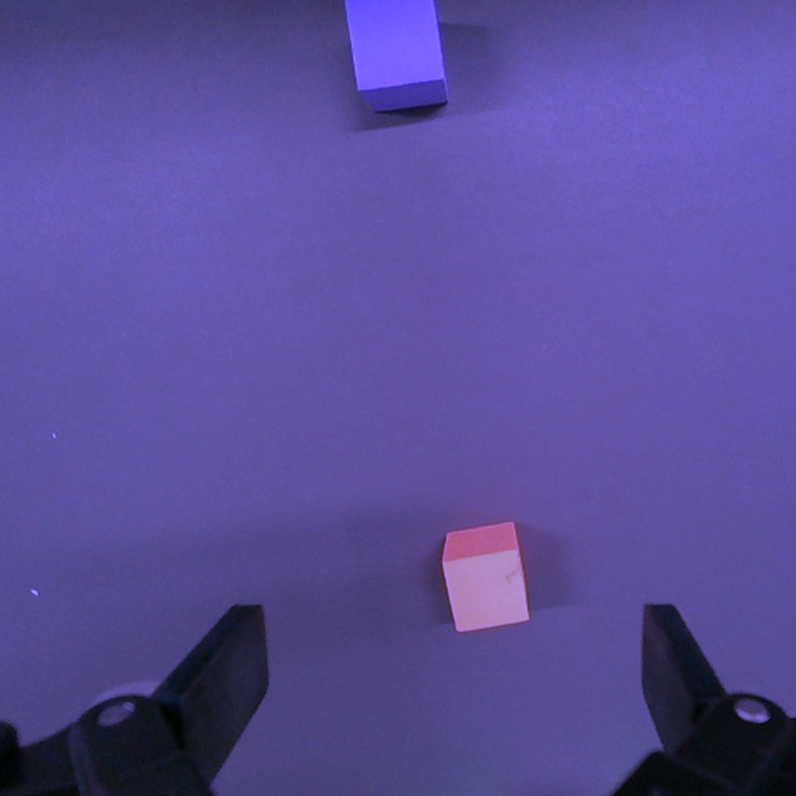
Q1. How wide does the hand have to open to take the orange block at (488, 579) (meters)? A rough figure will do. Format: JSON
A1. {"estimate_m": 0.06}

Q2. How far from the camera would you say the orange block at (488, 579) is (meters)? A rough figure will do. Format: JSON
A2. {"estimate_m": 0.51}

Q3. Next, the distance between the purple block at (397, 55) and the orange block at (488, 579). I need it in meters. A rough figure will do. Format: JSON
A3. {"estimate_m": 0.39}

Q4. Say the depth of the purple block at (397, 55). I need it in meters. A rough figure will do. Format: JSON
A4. {"estimate_m": 0.44}

